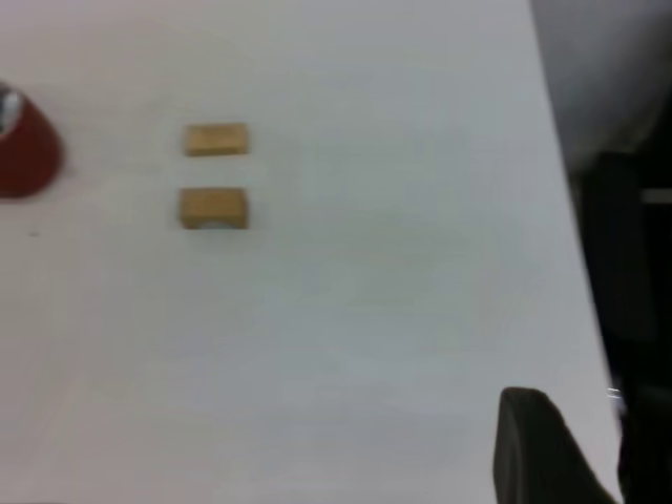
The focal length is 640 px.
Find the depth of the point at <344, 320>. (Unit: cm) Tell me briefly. From the lens, the point at <344, 320> is about 56.6 centimetres away.
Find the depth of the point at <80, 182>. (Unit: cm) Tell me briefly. From the lens, the point at <80, 182> is about 62.7 centimetres away.
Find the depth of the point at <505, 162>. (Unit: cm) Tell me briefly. From the lens, the point at <505, 162> is about 63.3 centimetres away.
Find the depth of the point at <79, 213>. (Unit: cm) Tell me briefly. From the lens, the point at <79, 213> is about 61.2 centimetres away.
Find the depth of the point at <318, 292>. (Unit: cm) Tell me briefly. From the lens, the point at <318, 292> is about 57.7 centimetres away.
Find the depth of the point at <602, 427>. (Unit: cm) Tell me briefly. From the lens, the point at <602, 427> is about 52.5 centimetres away.
